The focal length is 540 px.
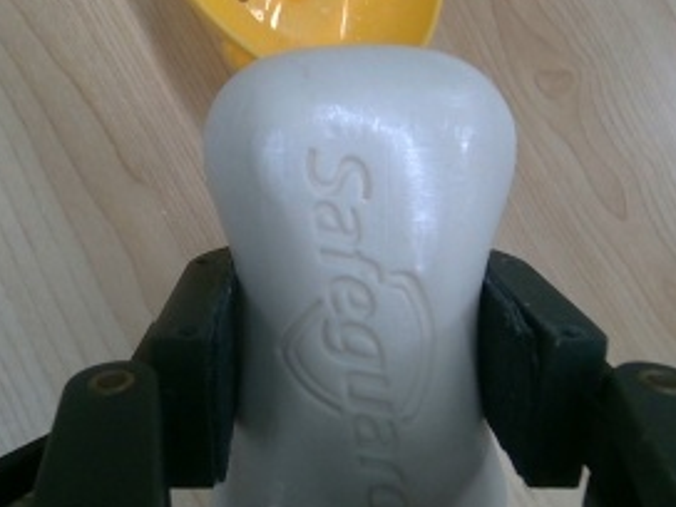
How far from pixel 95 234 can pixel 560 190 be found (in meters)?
0.17

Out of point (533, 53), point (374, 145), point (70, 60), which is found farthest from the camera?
point (533, 53)

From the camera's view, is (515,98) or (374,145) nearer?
(374,145)

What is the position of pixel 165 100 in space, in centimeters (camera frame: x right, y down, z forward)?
(-6.1, -5.4, 18.9)

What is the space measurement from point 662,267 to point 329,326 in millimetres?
188

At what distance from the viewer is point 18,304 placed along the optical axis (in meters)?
0.18

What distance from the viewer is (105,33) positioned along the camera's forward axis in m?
0.19

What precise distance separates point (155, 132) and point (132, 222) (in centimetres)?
3.3

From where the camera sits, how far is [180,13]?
190mm

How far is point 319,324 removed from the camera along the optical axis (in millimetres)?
68

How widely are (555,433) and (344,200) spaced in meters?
0.04

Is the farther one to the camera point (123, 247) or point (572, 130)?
point (572, 130)

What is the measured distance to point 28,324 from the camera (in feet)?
0.59

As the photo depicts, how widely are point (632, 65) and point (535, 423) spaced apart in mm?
190

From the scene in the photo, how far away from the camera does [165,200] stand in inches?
7.39

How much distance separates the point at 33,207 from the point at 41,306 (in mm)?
35

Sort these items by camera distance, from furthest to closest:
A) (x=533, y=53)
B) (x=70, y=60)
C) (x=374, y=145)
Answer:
(x=533, y=53), (x=70, y=60), (x=374, y=145)

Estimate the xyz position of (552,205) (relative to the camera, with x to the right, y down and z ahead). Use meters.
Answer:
(0.080, -0.018, 0.205)

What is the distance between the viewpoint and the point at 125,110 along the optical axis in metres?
0.19

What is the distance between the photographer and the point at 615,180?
0.21 meters

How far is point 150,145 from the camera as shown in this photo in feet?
0.61

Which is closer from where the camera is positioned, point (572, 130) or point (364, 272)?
point (364, 272)

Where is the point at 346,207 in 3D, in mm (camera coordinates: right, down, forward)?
(1, -6, 67)
